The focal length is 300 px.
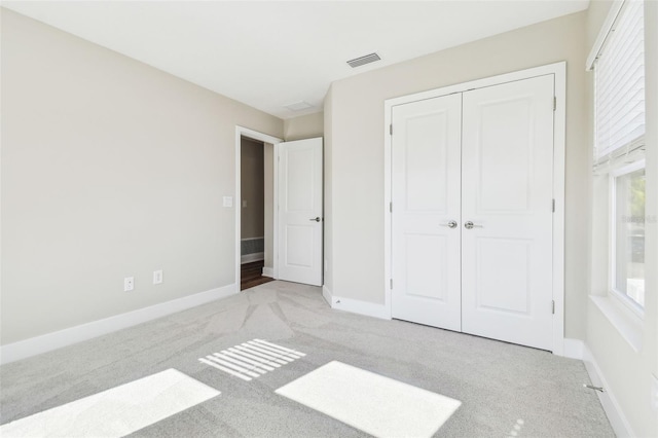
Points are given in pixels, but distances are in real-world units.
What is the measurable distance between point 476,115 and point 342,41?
1.25 metres

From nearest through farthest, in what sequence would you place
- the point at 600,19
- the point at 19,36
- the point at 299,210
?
the point at 600,19 < the point at 19,36 < the point at 299,210

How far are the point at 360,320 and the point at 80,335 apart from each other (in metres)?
2.34

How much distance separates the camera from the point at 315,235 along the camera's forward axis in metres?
4.15

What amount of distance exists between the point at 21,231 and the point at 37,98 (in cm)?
98

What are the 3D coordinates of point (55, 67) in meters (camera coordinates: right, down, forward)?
(-2.08, -1.15, 2.29)

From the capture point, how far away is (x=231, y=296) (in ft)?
12.1

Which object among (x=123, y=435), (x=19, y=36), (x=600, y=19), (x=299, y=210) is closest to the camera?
(x=123, y=435)

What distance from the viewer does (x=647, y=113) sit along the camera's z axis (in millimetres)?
1165

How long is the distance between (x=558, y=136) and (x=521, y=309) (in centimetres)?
132

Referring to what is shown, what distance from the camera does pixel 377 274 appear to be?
300 centimetres

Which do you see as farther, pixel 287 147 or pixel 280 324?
pixel 287 147

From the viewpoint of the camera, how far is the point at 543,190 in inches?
88.2

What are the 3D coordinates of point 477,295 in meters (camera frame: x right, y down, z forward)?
(1.23, 0.63, 2.50)

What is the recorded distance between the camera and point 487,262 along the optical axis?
2.45 meters

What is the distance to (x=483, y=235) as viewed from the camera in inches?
96.7

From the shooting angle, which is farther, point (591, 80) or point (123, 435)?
point (591, 80)

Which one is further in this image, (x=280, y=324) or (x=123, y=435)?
(x=280, y=324)

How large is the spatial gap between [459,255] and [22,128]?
343cm

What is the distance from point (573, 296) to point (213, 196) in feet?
11.5

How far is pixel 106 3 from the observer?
2033 millimetres

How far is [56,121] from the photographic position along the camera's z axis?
229cm

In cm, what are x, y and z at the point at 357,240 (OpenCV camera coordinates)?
(29, 22, 312)
